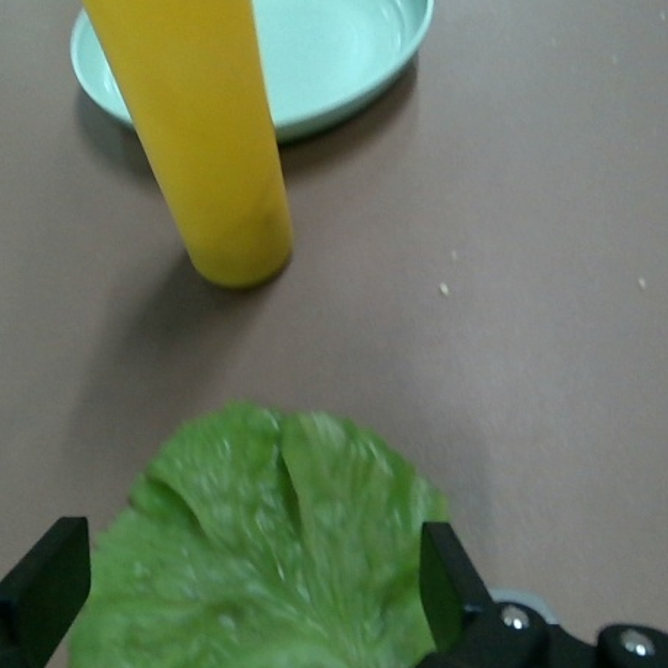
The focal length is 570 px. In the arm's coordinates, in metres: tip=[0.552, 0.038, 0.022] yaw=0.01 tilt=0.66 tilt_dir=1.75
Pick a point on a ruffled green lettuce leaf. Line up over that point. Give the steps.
Ruffled green lettuce leaf: at (265, 559)
Going straight down, the gripper lands at: (267, 539)
Offset right in the image ≈ 0.000 m
Offset up in the image ≈ -0.006 m
Image right, in the arm's axes = (cos(yaw), sin(yaw)) = (cos(0.01), sin(0.01)) = (1.000, 0.010)
Image up, in the arm's axes = (-sin(yaw), cos(yaw)) = (-0.010, 1.000)
Move = offset right × image right + offset up × image up = 0.000 × (1.000, 0.010) + (-0.006) × (-0.010, 1.000) = (0.000, -0.006) m
Goal = tip + move = (0.552, 0.038) + (0.000, -0.006) = (0.552, 0.032) m
Length of the move = √(0.000² + (-0.006)²) = 0.006 m
Already lined up (within 0.02 m)? 0.006 < 0.02, so yes
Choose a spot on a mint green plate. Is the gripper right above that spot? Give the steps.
Mint green plate: at (338, 32)
Going straight down, the gripper lands at: (267, 539)
Offset right in the image ≈ 0.036 m
Offset up in the image ≈ 0.271 m
Image right, in the arm's axes = (cos(yaw), sin(yaw)) = (cos(0.01), sin(0.01)) = (1.000, 0.010)
Image up, in the arm's axes = (-sin(yaw), cos(yaw)) = (-0.010, 1.000)
Move = offset right × image right + offset up × image up = 0.036 × (1.000, 0.010) + 0.271 × (-0.010, 1.000) = (0.033, 0.271) m
Goal = tip + move = (0.552, 0.038) + (0.033, 0.271) = (0.585, 0.309) m
Length of the move = √(0.033² + 0.271²) = 0.273 m
Lined up (within 0.02 m)? 0.273 ≥ 0.02, so no
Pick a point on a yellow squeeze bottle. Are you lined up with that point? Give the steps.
Yellow squeeze bottle: at (199, 120)
Going straight down, the gripper lands at: (267, 539)
Offset right in the image ≈ -0.010 m
Offset up in the image ≈ 0.109 m
Image right, in the arm's axes = (cos(yaw), sin(yaw)) = (cos(0.01), sin(0.01)) = (1.000, 0.010)
Image up, in the arm's axes = (-sin(yaw), cos(yaw)) = (-0.010, 1.000)
Move = offset right × image right + offset up × image up = -0.010 × (1.000, 0.010) + 0.109 × (-0.010, 1.000) = (-0.011, 0.109) m
Goal = tip + move = (0.552, 0.038) + (-0.011, 0.109) = (0.541, 0.147) m
Length of the move = √((-0.011)² + 0.109²) = 0.110 m
Lined up (within 0.02 m)? 0.110 ≥ 0.02, so no
